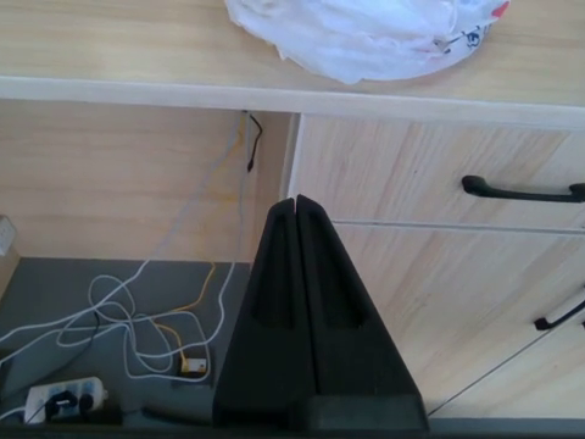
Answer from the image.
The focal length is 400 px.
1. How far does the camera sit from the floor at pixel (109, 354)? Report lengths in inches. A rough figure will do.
42 in, roughly.
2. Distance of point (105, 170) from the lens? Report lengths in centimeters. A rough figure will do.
Depth: 97 cm.
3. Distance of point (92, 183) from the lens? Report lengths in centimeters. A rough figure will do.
It's roughly 100 cm from the lens.
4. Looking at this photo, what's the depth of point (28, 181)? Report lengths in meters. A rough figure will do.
It's roughly 0.98 m from the lens.
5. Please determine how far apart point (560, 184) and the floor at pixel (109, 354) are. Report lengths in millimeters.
~1102 mm
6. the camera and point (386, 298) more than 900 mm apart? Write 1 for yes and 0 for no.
0
